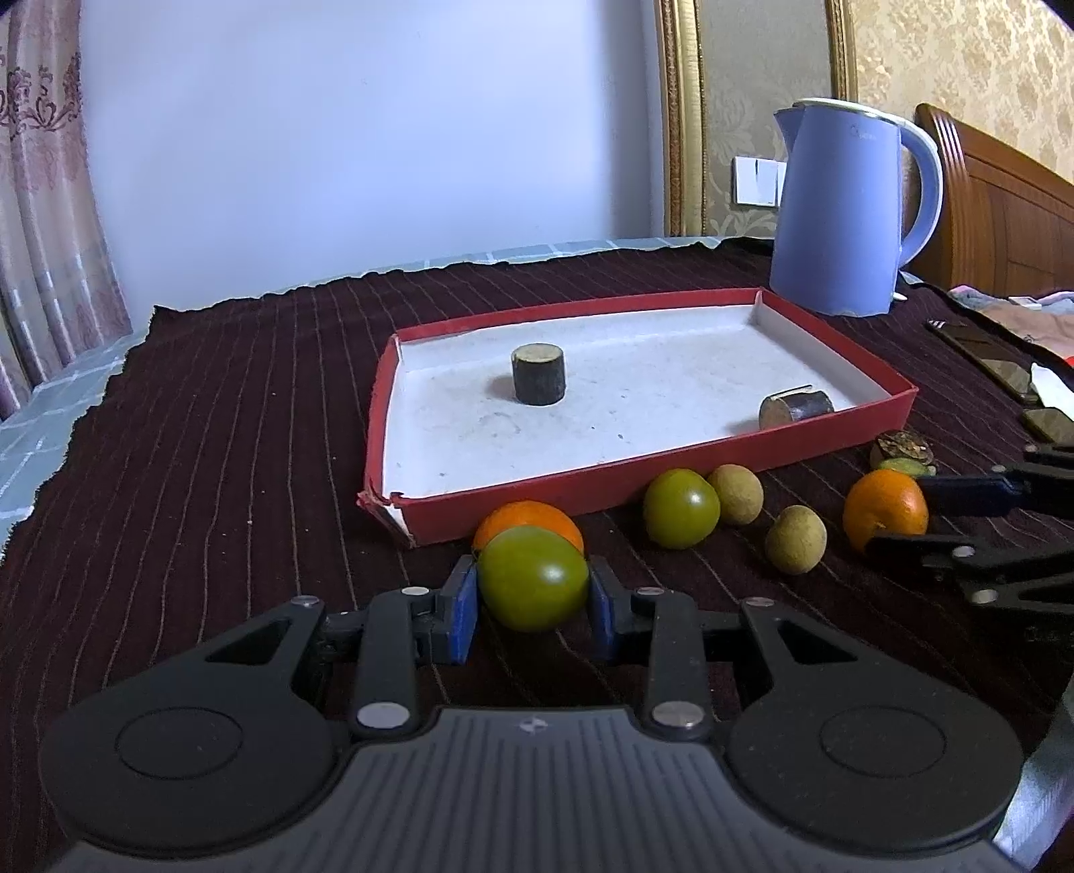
**Question:** After mirroring the image left-to-right, would the orange seen at (885, 498) sit to the left or right of the green fruit seen at (531, 574)?
**Answer:** left

**Question:** If you number the objects in this photo along a horizontal line so that the green fruit seen at (531, 574) gets a larger number than the orange seen at (885, 498), do you start counting from the left or right?
**Answer:** right

**Question:** Cutting the print down the middle and keeping only the right piece, would you still have most of the dark striped cloth seen at (199, 501)?
**Answer:** no

**Question:** Imagine arms parked at each side of the frame. Which arm, right or left, would need to stretch less to reach the dark striped cloth seen at (199, 501)?
**Answer:** left

